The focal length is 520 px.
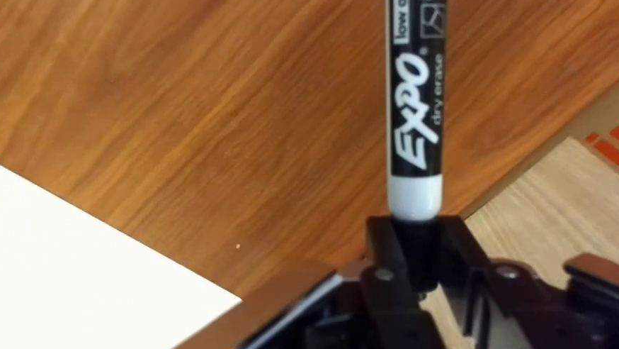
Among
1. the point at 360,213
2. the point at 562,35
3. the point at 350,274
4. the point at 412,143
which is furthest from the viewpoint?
the point at 360,213

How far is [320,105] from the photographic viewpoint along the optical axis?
27.8cm

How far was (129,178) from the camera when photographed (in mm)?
289

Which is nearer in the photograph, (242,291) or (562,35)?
(562,35)

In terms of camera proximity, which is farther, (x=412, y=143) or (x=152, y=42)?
(x=152, y=42)

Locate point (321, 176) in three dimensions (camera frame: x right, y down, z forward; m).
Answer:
(0.007, 0.002, 0.301)

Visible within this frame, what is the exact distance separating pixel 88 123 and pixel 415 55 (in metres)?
0.190

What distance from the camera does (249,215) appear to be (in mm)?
310

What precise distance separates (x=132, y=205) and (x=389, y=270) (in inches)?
8.18

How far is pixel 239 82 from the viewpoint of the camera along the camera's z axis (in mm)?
267

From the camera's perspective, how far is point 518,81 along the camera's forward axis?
0.282m

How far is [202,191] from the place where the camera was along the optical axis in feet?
0.978

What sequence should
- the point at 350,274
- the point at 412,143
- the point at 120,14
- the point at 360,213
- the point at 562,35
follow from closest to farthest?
the point at 350,274 → the point at 412,143 → the point at 120,14 → the point at 562,35 → the point at 360,213

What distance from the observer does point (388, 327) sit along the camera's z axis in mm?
102

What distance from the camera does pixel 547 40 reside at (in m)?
0.271

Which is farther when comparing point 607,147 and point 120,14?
point 607,147

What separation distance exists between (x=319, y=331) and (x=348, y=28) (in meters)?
0.185

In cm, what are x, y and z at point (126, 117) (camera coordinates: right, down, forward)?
(-9.3, -2.9, 27.1)

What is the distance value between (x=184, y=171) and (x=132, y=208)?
0.039 metres

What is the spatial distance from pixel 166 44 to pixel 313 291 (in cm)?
17.8

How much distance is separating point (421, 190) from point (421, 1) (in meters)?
0.054

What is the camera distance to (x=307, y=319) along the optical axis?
109 millimetres

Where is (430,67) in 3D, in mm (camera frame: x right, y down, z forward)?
(34, -30, 145)
